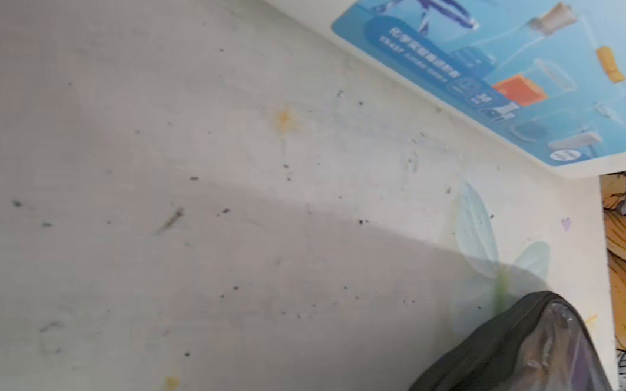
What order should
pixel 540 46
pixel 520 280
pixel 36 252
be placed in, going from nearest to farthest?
pixel 36 252 < pixel 540 46 < pixel 520 280

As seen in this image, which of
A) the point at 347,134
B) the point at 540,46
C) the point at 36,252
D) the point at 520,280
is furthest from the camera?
the point at 520,280

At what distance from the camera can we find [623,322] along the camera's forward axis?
35.8cm

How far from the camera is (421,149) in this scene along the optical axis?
21.4cm

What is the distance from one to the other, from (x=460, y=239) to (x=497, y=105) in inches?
2.78

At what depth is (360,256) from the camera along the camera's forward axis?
182 mm

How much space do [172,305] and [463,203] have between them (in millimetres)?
162

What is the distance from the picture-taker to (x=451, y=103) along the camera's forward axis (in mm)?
214

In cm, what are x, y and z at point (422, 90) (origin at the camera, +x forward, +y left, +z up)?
(20.9, -5.9, 5.1)

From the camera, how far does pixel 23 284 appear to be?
126mm

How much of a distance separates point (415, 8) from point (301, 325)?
0.405 ft

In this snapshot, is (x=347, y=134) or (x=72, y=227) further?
(x=347, y=134)

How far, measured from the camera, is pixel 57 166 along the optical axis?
0.448 ft

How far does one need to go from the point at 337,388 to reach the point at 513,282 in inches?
5.63

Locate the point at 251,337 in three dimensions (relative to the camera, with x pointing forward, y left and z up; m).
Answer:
(0.150, 0.022, -0.050)

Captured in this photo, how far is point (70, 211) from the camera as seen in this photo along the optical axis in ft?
0.443

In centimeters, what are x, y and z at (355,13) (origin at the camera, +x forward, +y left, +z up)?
(16.7, -1.9, 6.6)

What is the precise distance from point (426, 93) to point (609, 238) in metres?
0.328

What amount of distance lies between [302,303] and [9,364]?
0.089m

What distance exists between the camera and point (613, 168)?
24.3 centimetres

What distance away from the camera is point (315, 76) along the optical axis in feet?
0.619

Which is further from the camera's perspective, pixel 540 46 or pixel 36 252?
pixel 540 46
